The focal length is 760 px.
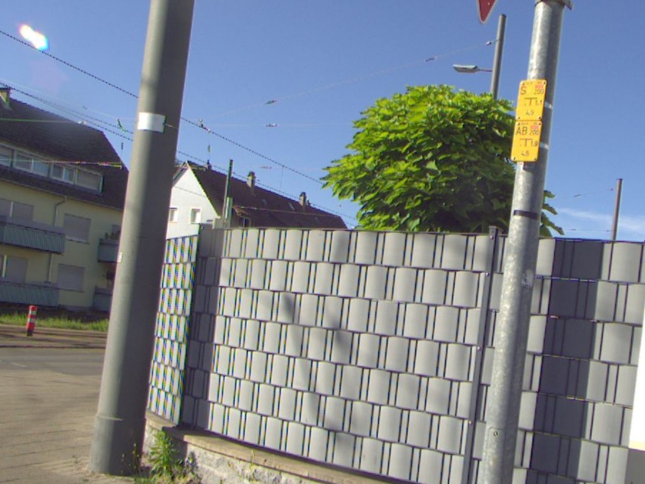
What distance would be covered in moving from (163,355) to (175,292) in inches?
21.5

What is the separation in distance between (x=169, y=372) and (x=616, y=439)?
12.1ft

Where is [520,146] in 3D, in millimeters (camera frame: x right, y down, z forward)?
(1012, -463, 3852)

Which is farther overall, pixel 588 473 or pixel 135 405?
pixel 135 405

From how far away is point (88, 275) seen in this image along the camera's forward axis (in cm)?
4601

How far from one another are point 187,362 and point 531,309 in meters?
2.88

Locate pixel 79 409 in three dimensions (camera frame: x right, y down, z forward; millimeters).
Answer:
(-2626, 1765, 8399)

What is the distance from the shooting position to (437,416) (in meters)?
4.25

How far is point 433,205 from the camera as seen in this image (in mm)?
6237

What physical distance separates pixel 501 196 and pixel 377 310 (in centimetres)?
217

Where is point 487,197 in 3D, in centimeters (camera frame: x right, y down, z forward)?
(136, -35, 622)

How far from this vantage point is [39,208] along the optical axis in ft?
142

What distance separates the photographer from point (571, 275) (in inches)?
150

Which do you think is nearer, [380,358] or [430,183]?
[380,358]

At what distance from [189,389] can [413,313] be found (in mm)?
2088

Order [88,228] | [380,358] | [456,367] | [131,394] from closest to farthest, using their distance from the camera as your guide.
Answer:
[456,367] → [380,358] → [131,394] → [88,228]

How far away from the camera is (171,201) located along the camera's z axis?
18.4 ft

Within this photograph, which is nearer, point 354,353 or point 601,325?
point 601,325

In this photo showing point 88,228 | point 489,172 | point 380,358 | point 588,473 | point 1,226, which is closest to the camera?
point 588,473

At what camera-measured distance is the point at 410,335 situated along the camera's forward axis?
4.41m

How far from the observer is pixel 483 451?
400 cm

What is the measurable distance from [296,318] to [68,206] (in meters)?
42.2

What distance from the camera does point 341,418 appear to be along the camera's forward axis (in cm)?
455
